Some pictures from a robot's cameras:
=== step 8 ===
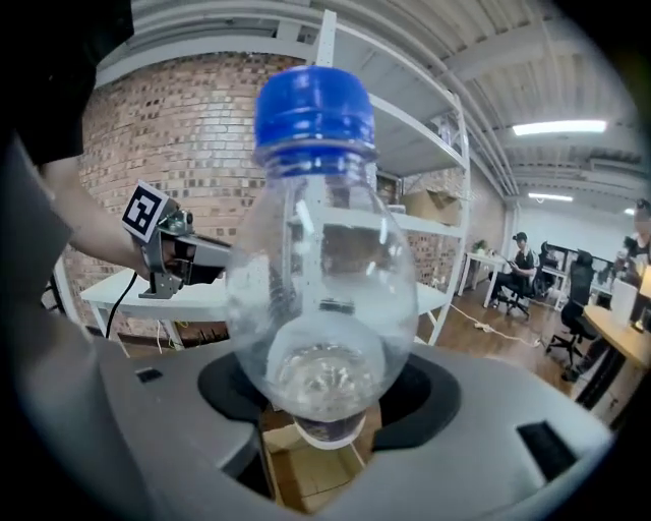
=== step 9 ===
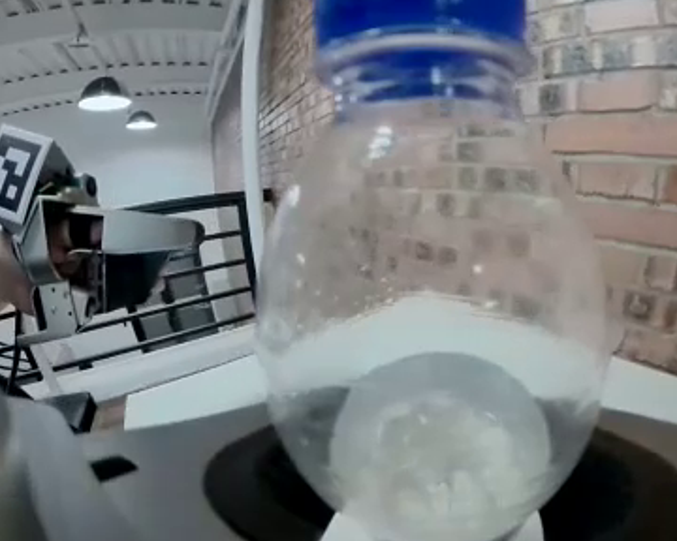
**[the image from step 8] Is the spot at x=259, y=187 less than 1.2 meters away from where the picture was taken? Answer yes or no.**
Yes.

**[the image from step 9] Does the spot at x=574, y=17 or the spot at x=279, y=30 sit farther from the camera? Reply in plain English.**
Between the spot at x=574, y=17 and the spot at x=279, y=30, the more distant from the lens is the spot at x=279, y=30.

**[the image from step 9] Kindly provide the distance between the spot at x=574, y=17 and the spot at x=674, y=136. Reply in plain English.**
As the crow flies, the spot at x=574, y=17 to the spot at x=674, y=136 is 0.24 meters.

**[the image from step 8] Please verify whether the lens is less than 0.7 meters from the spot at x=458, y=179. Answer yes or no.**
No.

